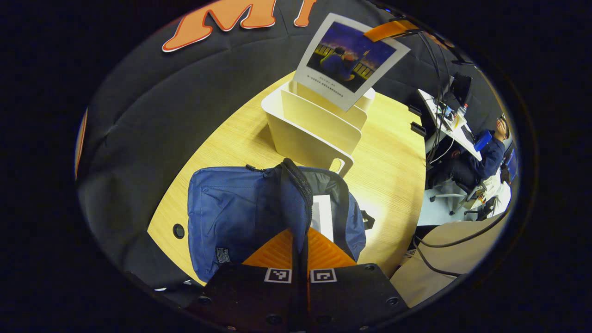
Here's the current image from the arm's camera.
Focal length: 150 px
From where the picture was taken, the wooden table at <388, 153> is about 44.3 centimeters away.
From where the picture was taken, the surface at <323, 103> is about 40.2 centimeters away.
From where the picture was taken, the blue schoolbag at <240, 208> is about 30.4 centimeters away.
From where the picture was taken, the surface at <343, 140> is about 37.4 centimeters away.
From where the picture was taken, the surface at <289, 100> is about 33.9 centimeters away.
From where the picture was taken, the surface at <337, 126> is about 34.3 centimeters away.
